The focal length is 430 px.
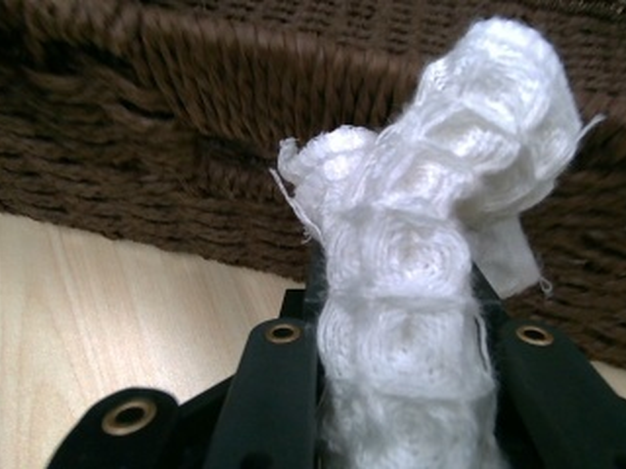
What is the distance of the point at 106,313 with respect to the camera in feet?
0.594

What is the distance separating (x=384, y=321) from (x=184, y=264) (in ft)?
0.474

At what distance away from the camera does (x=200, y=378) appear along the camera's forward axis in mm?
167

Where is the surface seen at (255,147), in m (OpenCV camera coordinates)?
(-0.015, -0.022, 0.110)

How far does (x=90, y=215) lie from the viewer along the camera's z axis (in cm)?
17.9

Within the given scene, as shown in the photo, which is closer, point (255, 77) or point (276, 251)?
point (255, 77)

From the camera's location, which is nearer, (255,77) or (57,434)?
(255,77)

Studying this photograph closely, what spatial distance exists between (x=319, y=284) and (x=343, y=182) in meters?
0.021

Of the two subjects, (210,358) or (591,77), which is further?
(591,77)

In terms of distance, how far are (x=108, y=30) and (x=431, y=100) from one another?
63 mm

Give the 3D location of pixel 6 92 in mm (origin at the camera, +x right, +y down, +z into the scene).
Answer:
(-79, -37, 115)

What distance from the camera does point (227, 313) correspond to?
0.593ft

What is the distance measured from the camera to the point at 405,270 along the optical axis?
66 millimetres

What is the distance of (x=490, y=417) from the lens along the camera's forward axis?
6.1 cm

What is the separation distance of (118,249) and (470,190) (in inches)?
6.80

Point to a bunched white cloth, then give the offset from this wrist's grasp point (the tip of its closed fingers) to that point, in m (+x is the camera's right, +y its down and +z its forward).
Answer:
(417, 225), offset (0.000, -0.008, -0.045)

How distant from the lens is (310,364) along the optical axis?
66mm

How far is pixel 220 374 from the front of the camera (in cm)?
16.8
